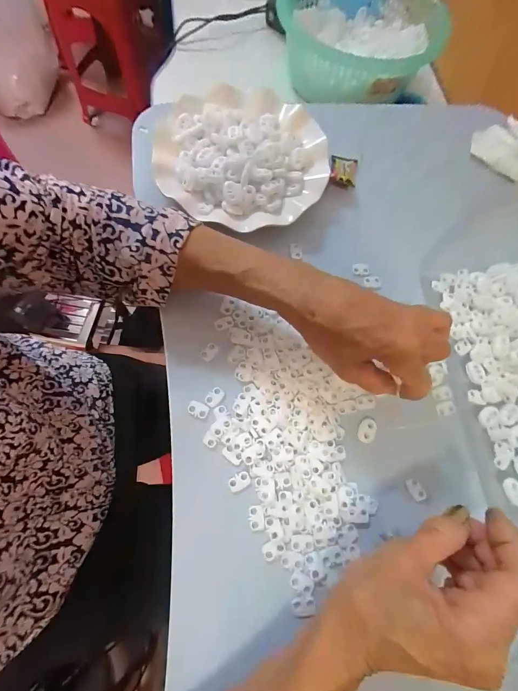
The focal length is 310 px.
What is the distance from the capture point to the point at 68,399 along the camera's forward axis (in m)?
0.339

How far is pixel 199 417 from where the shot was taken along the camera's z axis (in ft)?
0.886

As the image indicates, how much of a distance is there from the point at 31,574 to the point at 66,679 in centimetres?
38.8

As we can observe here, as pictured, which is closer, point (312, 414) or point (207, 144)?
point (312, 414)

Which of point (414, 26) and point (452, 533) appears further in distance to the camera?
point (414, 26)

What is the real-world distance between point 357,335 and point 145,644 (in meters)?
0.693

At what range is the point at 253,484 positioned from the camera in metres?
0.256

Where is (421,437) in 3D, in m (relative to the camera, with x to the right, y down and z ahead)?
(0.150, 0.085, 0.285)

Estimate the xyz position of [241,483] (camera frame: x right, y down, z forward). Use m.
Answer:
(-0.015, 0.116, 0.254)

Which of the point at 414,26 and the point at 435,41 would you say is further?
the point at 414,26

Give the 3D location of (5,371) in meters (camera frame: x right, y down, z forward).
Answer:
(-0.225, 0.023, 0.269)

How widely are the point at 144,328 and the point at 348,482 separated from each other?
0.992 metres

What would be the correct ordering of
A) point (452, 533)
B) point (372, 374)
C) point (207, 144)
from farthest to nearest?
point (207, 144) → point (372, 374) → point (452, 533)

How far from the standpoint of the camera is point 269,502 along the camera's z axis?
0.811 feet

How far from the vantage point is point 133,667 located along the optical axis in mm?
524

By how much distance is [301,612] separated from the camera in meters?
0.226

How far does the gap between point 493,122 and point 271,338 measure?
0.432 m

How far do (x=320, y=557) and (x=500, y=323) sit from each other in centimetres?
27.8

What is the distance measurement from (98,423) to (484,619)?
381 mm

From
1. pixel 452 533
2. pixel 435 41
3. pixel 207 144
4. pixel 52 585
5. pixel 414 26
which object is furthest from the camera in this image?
pixel 414 26

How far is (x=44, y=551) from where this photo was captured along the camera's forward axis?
0.279 meters

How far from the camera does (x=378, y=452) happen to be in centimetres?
27.7

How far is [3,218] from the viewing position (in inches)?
7.94
